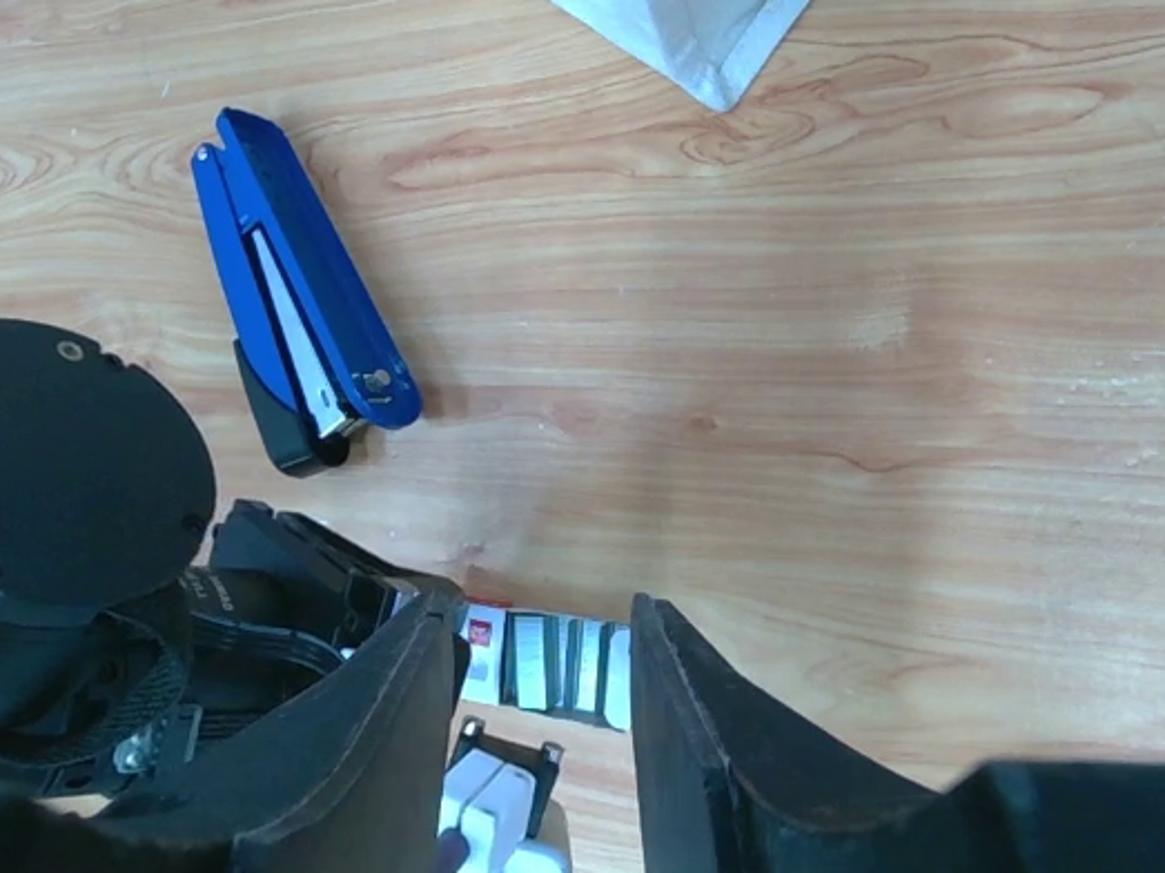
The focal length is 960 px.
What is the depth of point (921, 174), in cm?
30.6
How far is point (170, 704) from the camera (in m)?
0.22
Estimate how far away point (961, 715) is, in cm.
30.9
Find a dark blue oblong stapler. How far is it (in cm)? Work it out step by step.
Location: (328, 379)
Edges: (205, 145), (350, 436)
Size in the image = sqrt((350 - 205)^2 + (436 - 145)^2) = 325 px
Actual size: about 13.8 cm
Distance from the camera = focal length * actual size / size in the image = 960 * 13.8 / 325 = 40.8 cm
